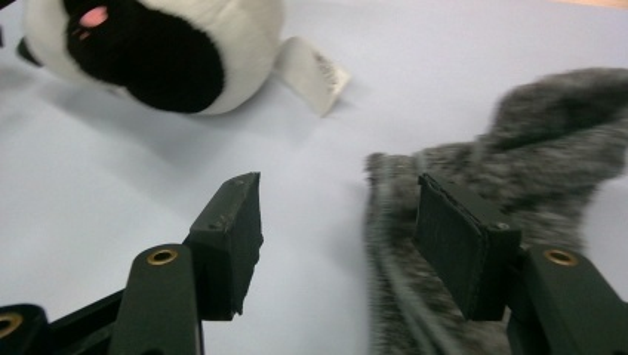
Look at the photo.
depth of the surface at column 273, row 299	17.4 centimeters
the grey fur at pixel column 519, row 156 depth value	17.2 centimeters
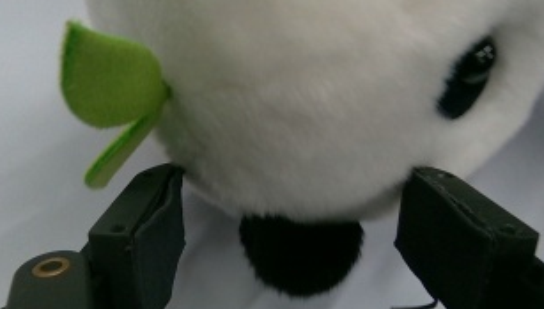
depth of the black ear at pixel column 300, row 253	12.3 centimeters
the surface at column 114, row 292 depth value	6.4 centimeters
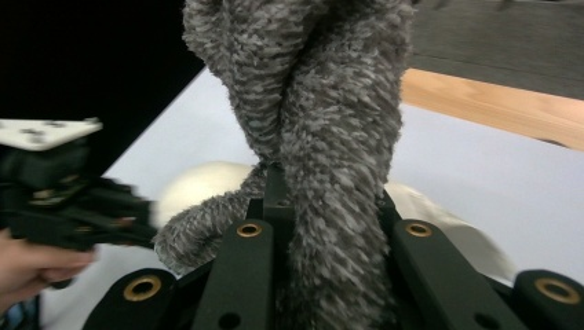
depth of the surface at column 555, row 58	109.5 centimeters
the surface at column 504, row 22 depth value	126.8 centimeters
